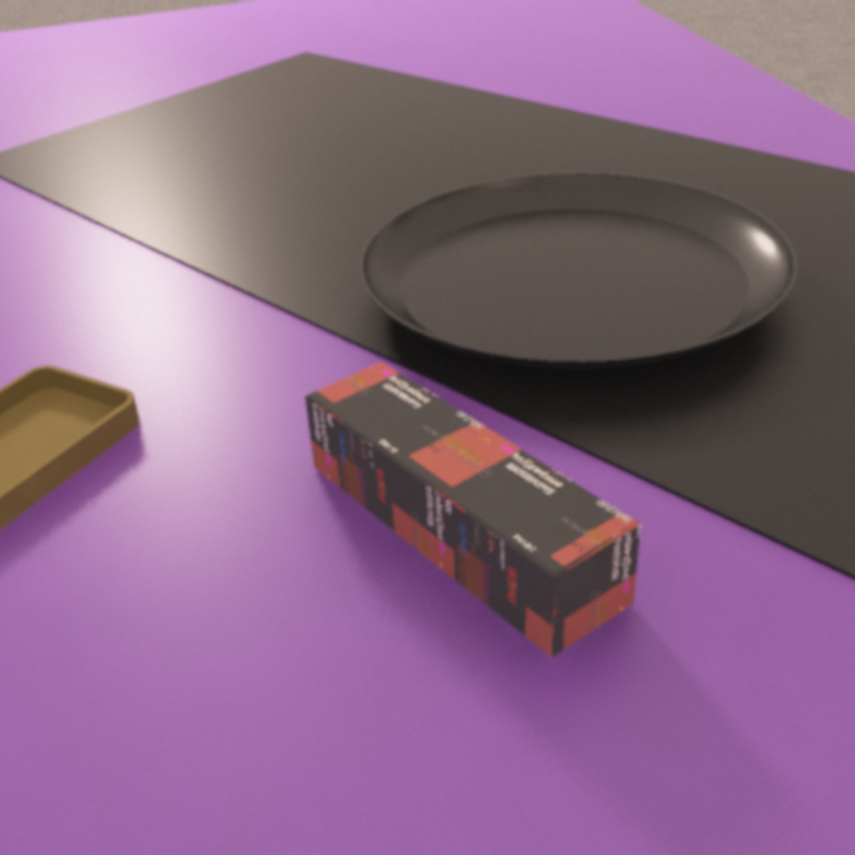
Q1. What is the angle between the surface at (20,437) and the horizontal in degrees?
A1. 0

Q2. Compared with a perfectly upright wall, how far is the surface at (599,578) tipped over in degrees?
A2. 0

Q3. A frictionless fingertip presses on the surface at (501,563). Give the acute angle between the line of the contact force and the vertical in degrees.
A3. 90

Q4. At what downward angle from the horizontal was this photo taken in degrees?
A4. 35

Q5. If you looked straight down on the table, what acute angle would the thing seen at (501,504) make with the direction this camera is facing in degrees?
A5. 37

